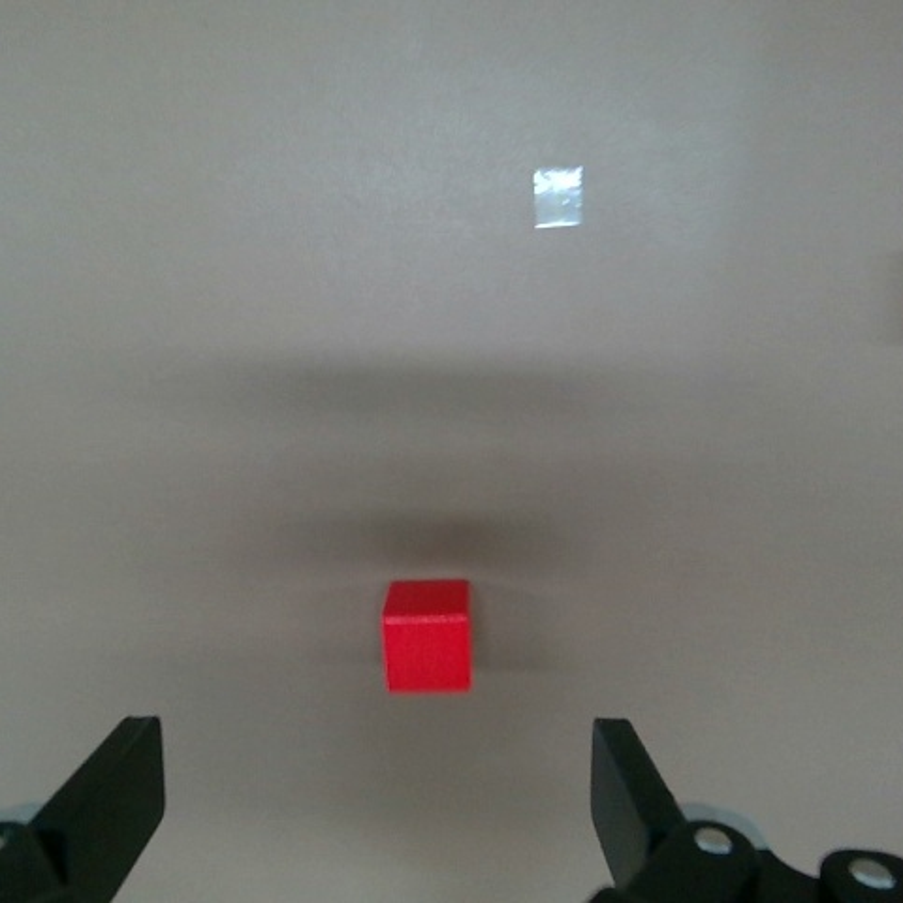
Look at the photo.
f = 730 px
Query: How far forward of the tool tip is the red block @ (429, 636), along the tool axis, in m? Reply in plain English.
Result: Measured along the approach axis, the fingertips are short of the red block @ (429, 636) by 0.236 metres.
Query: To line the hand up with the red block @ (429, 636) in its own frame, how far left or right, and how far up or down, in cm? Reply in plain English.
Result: Aligning the claw with the red block @ (429, 636) in the gripper frame takes 1.2 centimetres right and 5.7 centimetres down.
